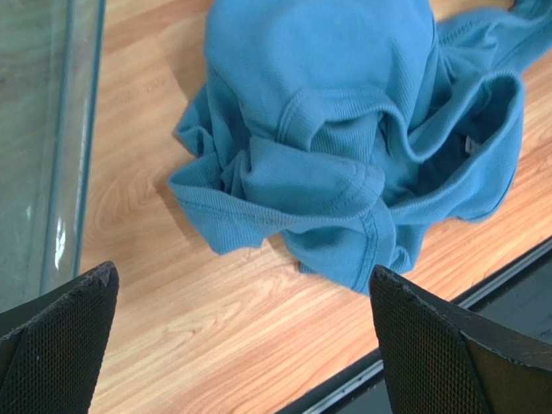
### Distance from camera to the point at (x=246, y=182): does it exceed 100 mm? Answer yes or no.
Yes

### Could you work out the distance between the point at (x=33, y=26) and the point at (x=35, y=72)?
The direct distance between the point at (x=33, y=26) and the point at (x=35, y=72) works out to 26 mm.

### Distance from camera to the point at (x=205, y=340): does it exceed 400 mm? Answer yes or no.
No

### Estimate the distance between the camera and the point at (x=131, y=295).
The distance between the lens and the point at (x=131, y=295) is 264 mm.

### The point at (x=143, y=282) is it farther from camera than the point at (x=285, y=194)? Answer yes or no.
Yes

### What's the depth to the point at (x=35, y=72)?
The scene depth at the point at (x=35, y=72) is 242 mm.

### I'd like the distance from the camera to the point at (x=33, y=26).
Relative to the camera, the point at (x=33, y=26) sits at a depth of 241 mm.

### how far away is the point at (x=246, y=182) from the point at (x=143, y=282)
A straight line from the point at (x=143, y=282) to the point at (x=246, y=182) would be 101 mm long.

